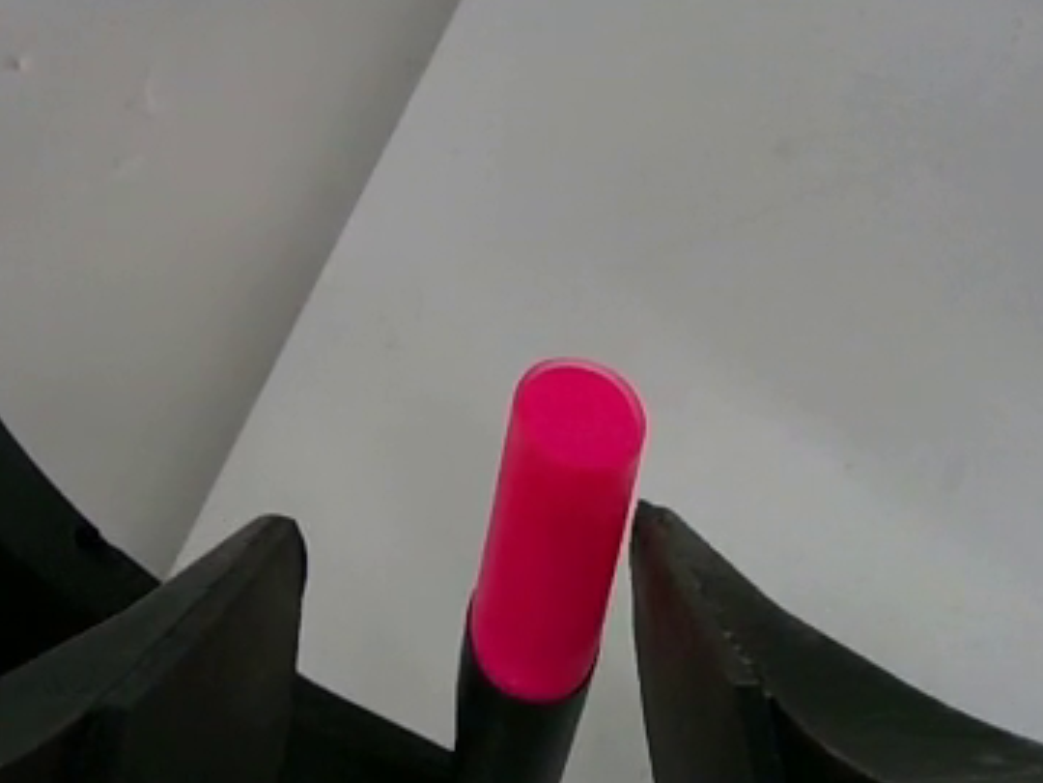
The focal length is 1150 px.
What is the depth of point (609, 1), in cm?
48.4
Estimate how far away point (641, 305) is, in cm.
42.3
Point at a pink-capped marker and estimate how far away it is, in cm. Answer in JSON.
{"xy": [575, 424], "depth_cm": 12.7}
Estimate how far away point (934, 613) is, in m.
0.308
